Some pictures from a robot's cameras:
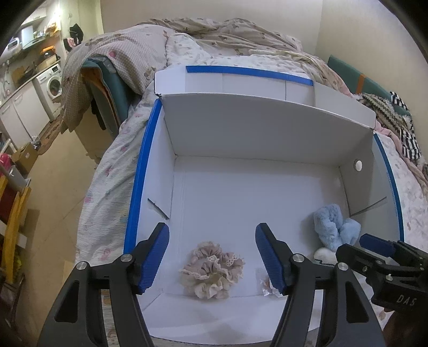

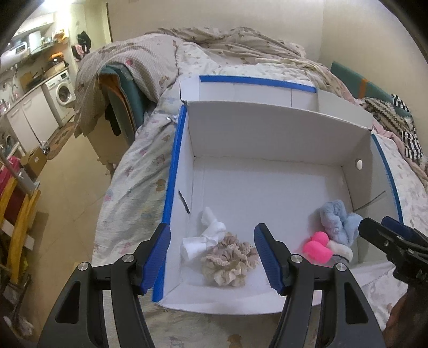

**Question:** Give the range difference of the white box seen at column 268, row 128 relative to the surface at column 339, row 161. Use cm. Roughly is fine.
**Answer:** Depth difference is -4 cm.

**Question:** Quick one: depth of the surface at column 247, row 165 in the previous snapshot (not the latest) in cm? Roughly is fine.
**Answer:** Depth: 26 cm.

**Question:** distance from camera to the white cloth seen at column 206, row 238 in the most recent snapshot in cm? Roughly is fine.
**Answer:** Approximately 20 cm.

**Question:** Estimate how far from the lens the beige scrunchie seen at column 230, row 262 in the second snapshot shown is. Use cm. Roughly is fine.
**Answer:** 19 cm.

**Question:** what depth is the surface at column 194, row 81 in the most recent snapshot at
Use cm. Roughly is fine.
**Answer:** 32 cm from the camera.

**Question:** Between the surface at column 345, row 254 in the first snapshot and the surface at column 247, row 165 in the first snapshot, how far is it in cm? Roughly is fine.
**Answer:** Roughly 20 cm in a straight line.

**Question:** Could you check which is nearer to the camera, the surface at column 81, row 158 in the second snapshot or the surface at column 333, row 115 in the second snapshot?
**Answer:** Going with the surface at column 333, row 115 in the second snapshot.

